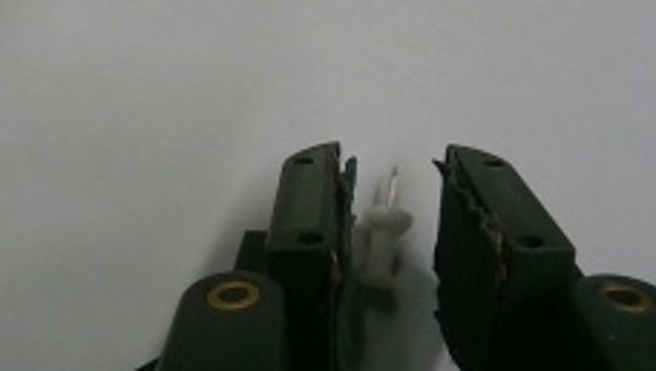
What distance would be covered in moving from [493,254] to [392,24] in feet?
0.272

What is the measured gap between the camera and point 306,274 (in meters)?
0.073

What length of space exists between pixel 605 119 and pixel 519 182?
0.069 meters

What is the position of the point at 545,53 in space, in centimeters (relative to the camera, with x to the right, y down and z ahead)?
(5.2, -3.2, 14.9)

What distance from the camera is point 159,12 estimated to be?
13.4 cm

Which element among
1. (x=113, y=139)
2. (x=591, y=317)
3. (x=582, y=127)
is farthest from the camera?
(x=582, y=127)

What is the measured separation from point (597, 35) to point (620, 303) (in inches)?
4.11

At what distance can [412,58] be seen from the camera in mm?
140

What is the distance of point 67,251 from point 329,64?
65mm

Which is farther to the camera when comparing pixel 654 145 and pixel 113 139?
pixel 654 145

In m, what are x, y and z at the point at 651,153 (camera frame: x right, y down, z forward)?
(0.074, -0.007, 0.141)

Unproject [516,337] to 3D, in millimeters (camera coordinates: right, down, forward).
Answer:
(22, 18, 74)

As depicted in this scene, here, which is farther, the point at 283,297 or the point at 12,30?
the point at 12,30

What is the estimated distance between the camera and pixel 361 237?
0.340 feet

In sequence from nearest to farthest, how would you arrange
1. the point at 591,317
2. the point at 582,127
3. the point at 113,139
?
the point at 591,317, the point at 113,139, the point at 582,127

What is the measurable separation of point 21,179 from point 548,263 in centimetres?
9.1

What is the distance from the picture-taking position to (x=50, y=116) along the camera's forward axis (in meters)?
0.119

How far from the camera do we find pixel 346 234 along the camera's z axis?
0.299ft

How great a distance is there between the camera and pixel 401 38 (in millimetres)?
143

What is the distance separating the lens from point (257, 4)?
0.458 feet

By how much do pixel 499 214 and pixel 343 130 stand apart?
0.056 meters

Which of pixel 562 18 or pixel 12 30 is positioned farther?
pixel 562 18

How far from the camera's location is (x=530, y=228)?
7.5 cm
